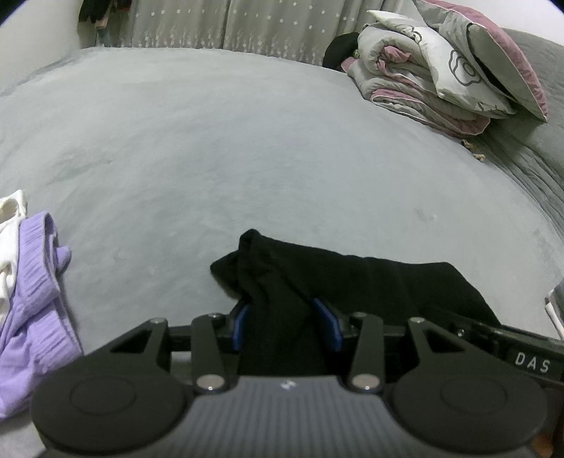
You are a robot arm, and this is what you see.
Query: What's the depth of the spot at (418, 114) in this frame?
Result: It's 738 mm away.
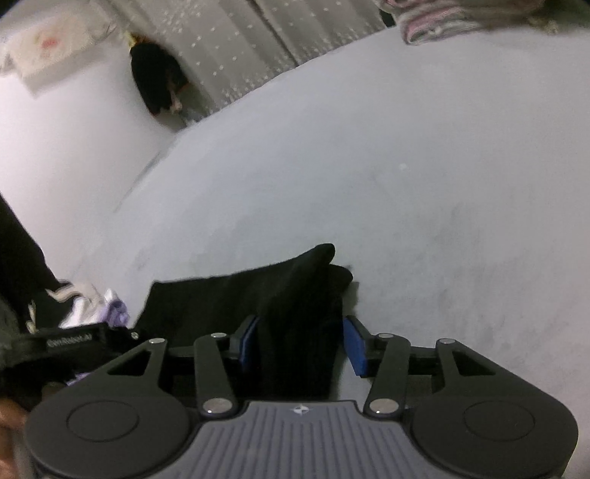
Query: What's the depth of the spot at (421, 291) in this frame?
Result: It's 151 mm away.
